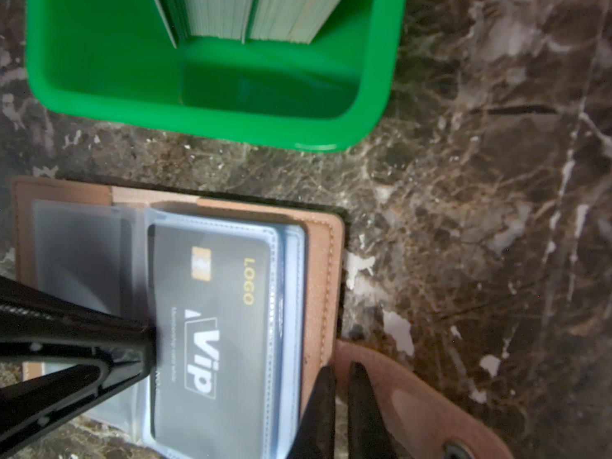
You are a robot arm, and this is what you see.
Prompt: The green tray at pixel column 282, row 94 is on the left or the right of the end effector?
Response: Left

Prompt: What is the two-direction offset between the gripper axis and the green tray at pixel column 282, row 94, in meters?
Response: 0.018 meters to the left and 0.081 meters up

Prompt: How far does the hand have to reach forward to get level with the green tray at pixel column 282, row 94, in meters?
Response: 0.043 meters

